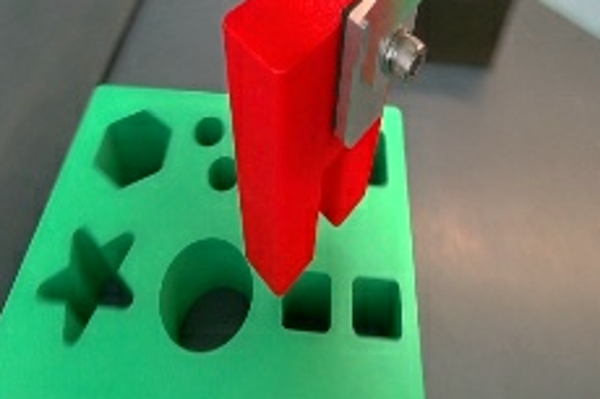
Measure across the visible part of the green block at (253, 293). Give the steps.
Real size: about 23.0 cm
Endpoints: (11, 293), (413, 293)
Apparent size = 413 - 11 = 402 px
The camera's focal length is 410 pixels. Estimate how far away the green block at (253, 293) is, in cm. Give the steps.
Distance from the camera = focal length * real size / apparent size = 410 * 23.0 / 402 = 23.5 cm
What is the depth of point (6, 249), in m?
0.299
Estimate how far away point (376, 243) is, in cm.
24.9
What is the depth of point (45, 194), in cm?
32.2
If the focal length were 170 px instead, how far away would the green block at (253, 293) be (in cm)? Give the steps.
Distance from the camera = focal length * real size / apparent size = 170 * 23.0 / 402 = 9.7 cm
